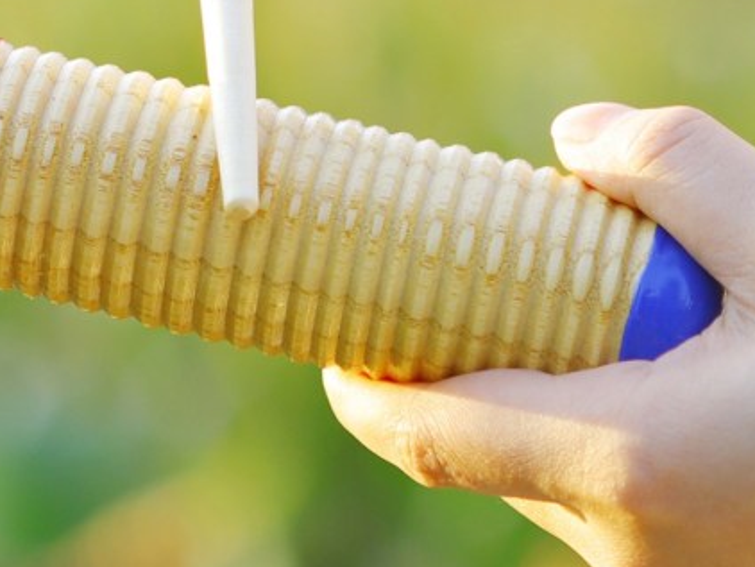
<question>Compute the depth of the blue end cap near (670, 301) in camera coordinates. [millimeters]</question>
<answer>About 510 mm.</answer>
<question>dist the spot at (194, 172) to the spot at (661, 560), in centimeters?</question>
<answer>About 12.1 cm.</answer>
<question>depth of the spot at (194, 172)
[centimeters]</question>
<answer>About 50.0 cm.</answer>
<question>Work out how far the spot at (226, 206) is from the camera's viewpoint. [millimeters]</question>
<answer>About 494 mm.</answer>
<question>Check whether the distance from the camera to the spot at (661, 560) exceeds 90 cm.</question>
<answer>No.</answer>
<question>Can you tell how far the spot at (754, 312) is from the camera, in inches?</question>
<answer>About 20.0 in.</answer>
